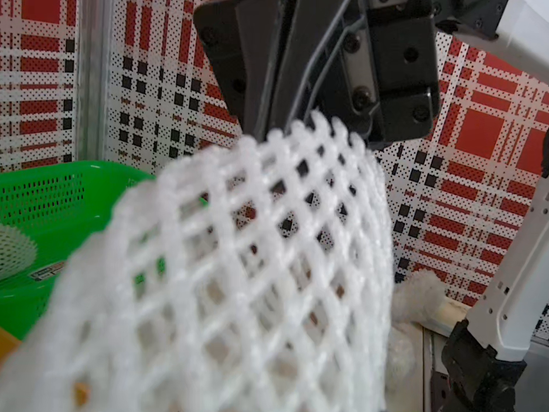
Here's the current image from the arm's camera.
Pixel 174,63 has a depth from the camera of 80.9 centimetres.
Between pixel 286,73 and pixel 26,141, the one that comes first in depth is pixel 286,73.
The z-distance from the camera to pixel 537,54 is 25.4 centimetres.
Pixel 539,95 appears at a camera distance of 59.6 centimetres.
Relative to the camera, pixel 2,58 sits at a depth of 72.1 centimetres.
